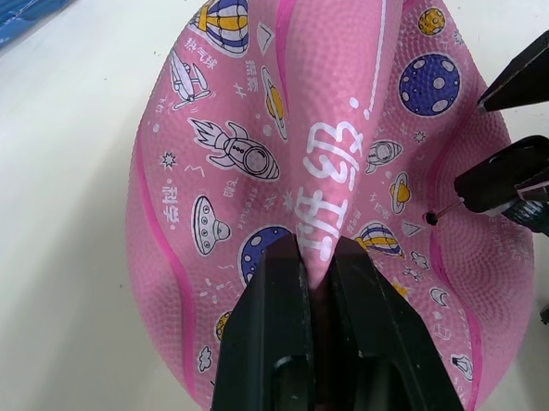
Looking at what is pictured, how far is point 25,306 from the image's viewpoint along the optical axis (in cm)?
21.8

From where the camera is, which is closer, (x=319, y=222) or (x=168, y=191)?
(x=319, y=222)

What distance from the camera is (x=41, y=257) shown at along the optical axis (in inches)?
9.06

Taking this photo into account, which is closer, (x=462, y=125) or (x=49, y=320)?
(x=462, y=125)

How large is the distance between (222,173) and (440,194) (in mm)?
92

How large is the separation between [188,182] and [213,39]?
4.9cm

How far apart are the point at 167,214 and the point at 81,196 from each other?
156mm

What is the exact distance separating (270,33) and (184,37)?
0.161 ft

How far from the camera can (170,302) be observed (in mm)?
118

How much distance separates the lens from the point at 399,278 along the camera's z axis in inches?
4.84

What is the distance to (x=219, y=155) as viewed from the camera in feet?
0.419

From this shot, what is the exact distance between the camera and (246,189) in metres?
0.129

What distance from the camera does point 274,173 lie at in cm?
13.3

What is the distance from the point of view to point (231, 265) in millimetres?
123

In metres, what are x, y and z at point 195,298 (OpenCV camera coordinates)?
(-0.026, 0.030, 0.117)

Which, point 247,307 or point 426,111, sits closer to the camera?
point 247,307

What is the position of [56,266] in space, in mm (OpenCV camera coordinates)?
(-137, 38, 226)
